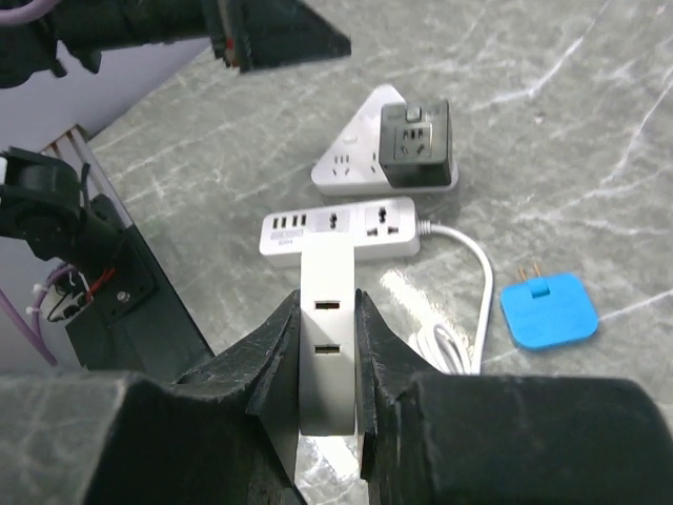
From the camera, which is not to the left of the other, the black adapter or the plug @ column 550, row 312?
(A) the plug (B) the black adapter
(A) the plug
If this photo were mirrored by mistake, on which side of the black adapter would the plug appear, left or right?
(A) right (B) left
(B) left
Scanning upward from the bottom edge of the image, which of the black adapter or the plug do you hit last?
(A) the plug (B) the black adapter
(B) the black adapter
